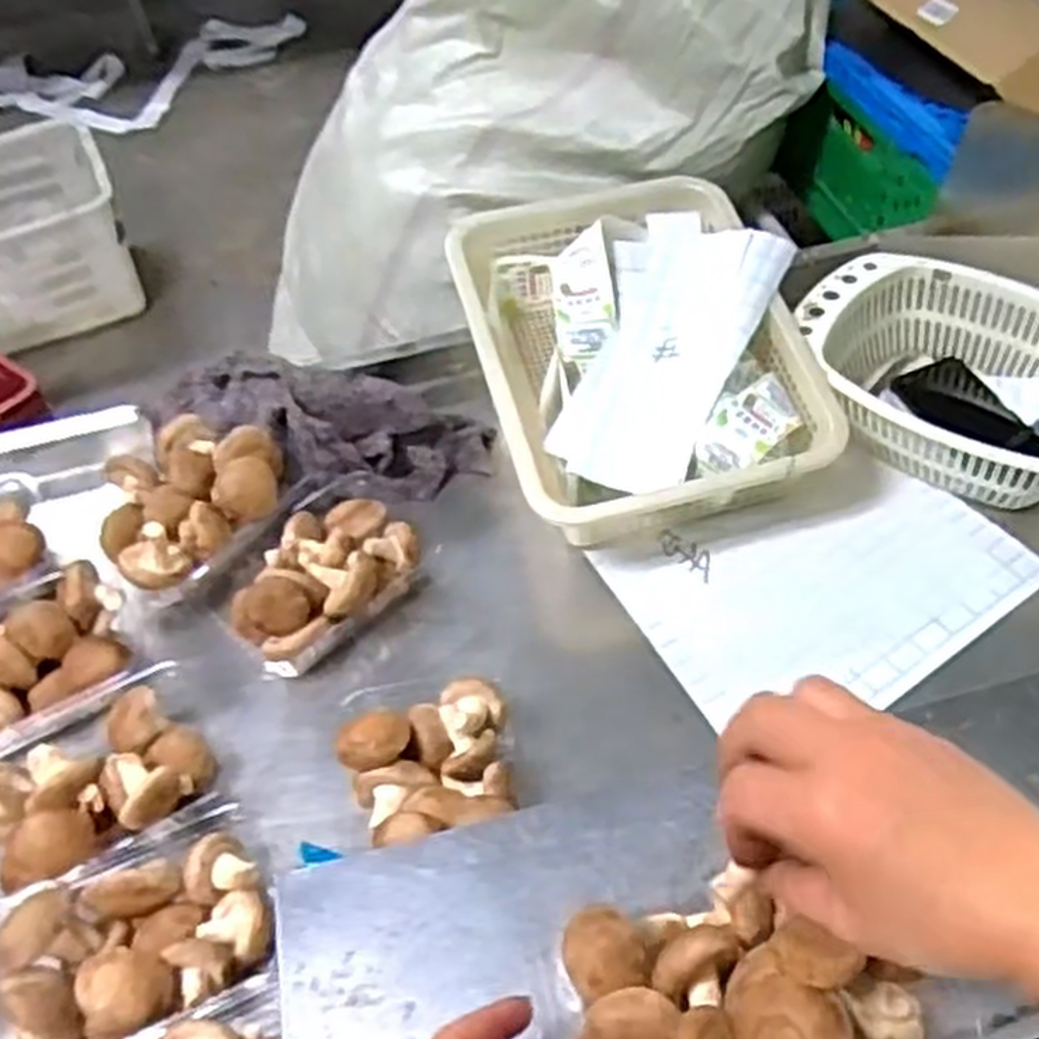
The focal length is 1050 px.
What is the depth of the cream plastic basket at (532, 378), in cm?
92.0
